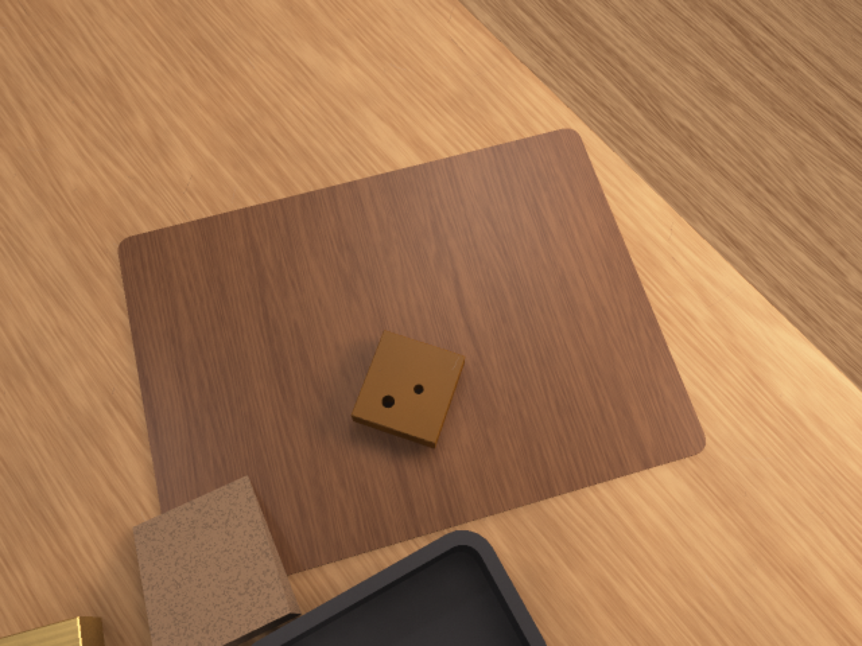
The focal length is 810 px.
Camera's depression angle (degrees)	69
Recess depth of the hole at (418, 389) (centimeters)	1
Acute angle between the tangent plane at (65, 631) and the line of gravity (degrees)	90
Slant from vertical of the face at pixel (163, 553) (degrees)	65
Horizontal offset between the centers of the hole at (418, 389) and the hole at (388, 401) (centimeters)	2
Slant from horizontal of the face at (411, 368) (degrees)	0
